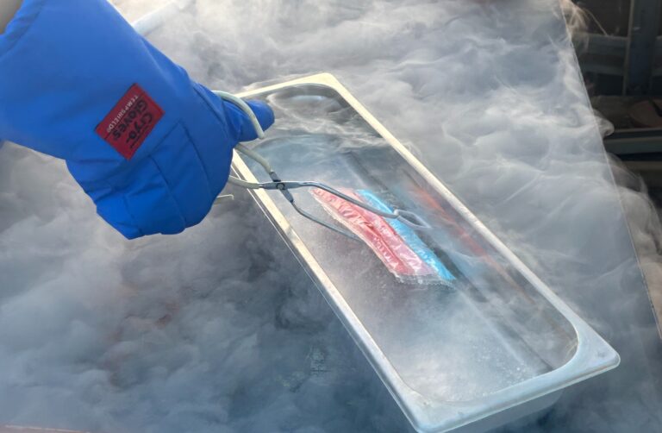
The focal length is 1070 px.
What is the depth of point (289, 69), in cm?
133.0
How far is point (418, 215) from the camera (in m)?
1.069
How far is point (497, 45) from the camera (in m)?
1.326
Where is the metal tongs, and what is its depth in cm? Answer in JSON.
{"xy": [293, 185], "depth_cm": 101.4}
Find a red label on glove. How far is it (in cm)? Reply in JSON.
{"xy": [130, 122], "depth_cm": 90.6}
